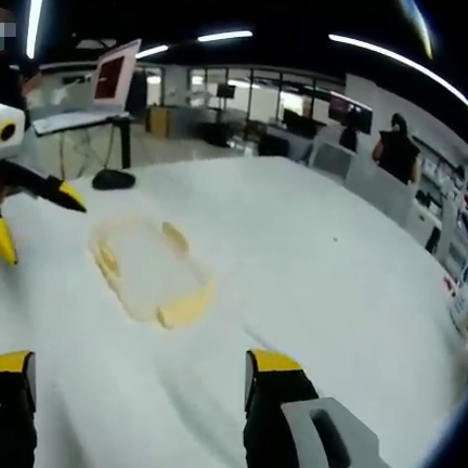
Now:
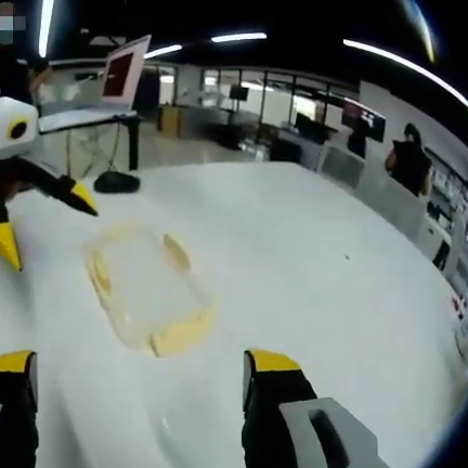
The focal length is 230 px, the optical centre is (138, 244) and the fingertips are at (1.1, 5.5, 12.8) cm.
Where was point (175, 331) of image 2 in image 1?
[181, 305]
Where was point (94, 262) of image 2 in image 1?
[100, 247]
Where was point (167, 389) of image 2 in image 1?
[177, 356]
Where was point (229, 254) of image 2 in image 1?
[224, 239]
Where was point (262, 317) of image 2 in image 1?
[260, 296]
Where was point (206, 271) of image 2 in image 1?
[205, 254]
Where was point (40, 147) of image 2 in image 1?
[32, 149]
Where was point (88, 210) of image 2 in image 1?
[78, 208]
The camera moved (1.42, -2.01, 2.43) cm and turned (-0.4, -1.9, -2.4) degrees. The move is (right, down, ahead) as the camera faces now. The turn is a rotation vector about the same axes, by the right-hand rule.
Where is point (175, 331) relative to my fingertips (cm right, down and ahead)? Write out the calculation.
In image 1: (181, 305)
Lens distortion: too large to triangulate
Estimated depth ~ 21.7 cm
Right of the camera ~ 3.7 cm
Down from the camera ~ 8.7 cm
From the fingertips = (right, down, depth) - fingertips = (3.7, 8.7, 21.7) - (1.1, 5.5, 12.8) = (2.6, 3.2, 8.9) cm
Is that point where the fingertips would close? no
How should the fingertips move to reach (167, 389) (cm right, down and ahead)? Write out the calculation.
In image 1: (177, 356)
Lens distortion: too large to triangulate
Estimated depth ~ 16.9 cm
Right of the camera ~ 2.5 cm
Down from the camera ~ 12.6 cm
From the fingertips = (right, down, depth) - fingertips = (2.5, 12.6, 16.9) - (1.1, 5.5, 12.8) = (1.4, 7.1, 4.1) cm
Is that point where the fingertips would close? no
